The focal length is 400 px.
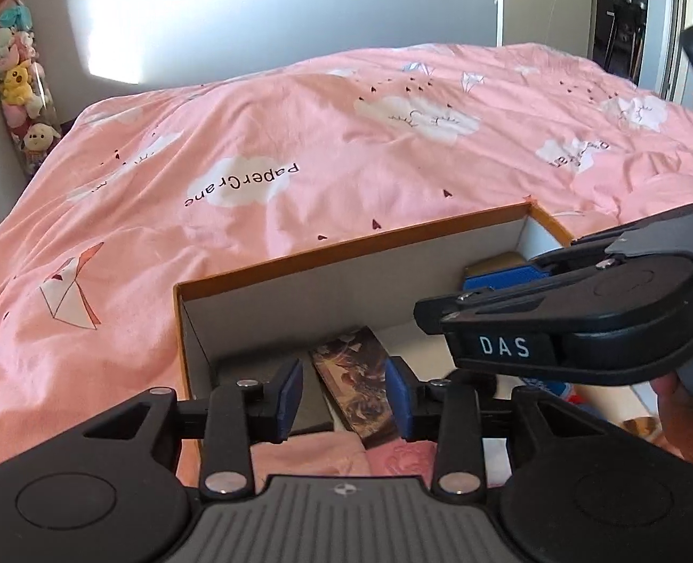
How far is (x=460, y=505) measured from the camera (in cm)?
5.7

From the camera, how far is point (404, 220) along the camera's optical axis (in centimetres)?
48.0

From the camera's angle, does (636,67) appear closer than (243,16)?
No

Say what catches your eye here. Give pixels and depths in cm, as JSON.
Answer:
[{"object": "illustrated card pack", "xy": [354, 374], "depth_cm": 30.7}, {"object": "open orange-rimmed cardboard box", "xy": [343, 257], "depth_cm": 28.1}, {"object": "pink bedspread", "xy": [289, 155], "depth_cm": 57.7}]

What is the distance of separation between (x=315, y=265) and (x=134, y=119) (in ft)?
2.671

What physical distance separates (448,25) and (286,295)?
207.4 cm

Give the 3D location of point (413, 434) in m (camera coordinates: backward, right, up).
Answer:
(-0.099, 0.018, -0.041)

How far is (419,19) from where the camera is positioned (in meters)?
1.702

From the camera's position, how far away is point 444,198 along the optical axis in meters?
0.469

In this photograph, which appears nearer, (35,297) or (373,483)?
(373,483)

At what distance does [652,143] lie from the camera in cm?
58.1

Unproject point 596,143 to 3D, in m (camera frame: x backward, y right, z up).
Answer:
(-0.598, 0.463, 0.252)

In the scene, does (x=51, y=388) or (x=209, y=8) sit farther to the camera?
(x=209, y=8)

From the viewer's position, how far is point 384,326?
36.3 cm

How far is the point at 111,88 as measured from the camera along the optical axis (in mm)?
1550

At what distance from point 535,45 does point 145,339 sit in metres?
1.419

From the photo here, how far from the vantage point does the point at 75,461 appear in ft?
0.184

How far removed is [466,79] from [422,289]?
2.479 ft
